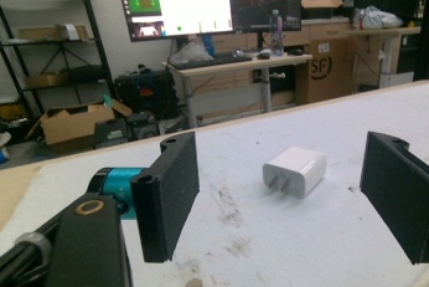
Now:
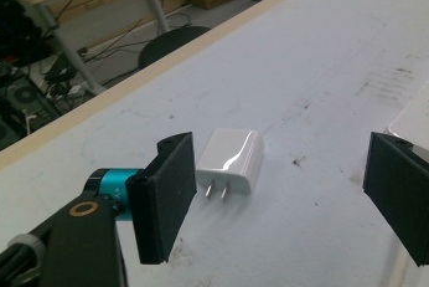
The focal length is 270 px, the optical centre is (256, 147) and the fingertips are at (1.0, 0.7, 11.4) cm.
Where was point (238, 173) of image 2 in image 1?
[299, 171]
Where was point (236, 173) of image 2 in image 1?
[297, 171]
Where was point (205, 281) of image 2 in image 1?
[245, 239]
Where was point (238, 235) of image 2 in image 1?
[284, 220]
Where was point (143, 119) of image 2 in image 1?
[235, 140]
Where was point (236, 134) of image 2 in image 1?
[305, 153]
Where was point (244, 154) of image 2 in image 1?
[308, 163]
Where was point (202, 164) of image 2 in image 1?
[272, 161]
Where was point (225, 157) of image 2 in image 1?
[291, 161]
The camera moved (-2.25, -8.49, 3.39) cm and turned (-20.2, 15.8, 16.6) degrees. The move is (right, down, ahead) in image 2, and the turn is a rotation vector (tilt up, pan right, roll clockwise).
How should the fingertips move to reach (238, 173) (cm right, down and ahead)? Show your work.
Same point in image 1: (299, 171)
Lens distortion: small
With the camera's turn undone = (299, 171) rotated by (20.2, -15.8, -16.6) degrees = (215, 72)
Shift in y = 72 - 173 = -101 px
Pixels from centre = 72 - 147 = -75 px
Depth = (focal length × move down - pixels from centre × move ahead) / shift = (270 × (-8.49) - (-75) × 3.39) / (-101) = (-2292.3 - (-254.25)) / (-101) = -2038.05 / (-101) = 20.2 cm
Right of the camera = (x - centre x) × depth / focal length = (238 - 256) × 20.2 / 270 = -1.3 cm
Down from the camera = (y - centre y) × depth / focal length = (173 - 147) × 20.2 / 270 = 1.9 cm
From the fingertips = (right, down, depth) - fingertips = (-1.3, 1.9, 20.2) - (1.0, 0.7, 11.4) = (-2.3, 1.2, 8.8) cm
Between the fingers? no
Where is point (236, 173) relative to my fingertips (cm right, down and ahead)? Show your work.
Same point in image 1: (297, 171)
Lens distortion: small
With the camera's turn undone = (297, 171) rotated by (20.2, -15.8, -16.6) degrees = (213, 73)
Shift in y = 73 - 173 = -100 px
Pixels from centre = 73 - 147 = -74 px
Depth = (focal length × move down - pixels from centre × move ahead) / shift = (270 × (-8.49) - (-74) × 3.39) / (-100) = (-2292.3 - (-250.86)) / (-100) = -2041.44 / (-100) = 20.4 cm
Right of the camera = (x - centre x) × depth / focal length = (236 - 256) × 20.4 / 270 = -1.5 cm
Down from the camera = (y - centre y) × depth / focal length = (173 - 147) × 20.4 / 270 = 2.0 cm
From the fingertips = (right, down, depth) - fingertips = (-1.5, 2.0, 20.4) - (1.0, 0.7, 11.4) = (-2.5, 1.3, 9.0) cm
Between the fingers? no
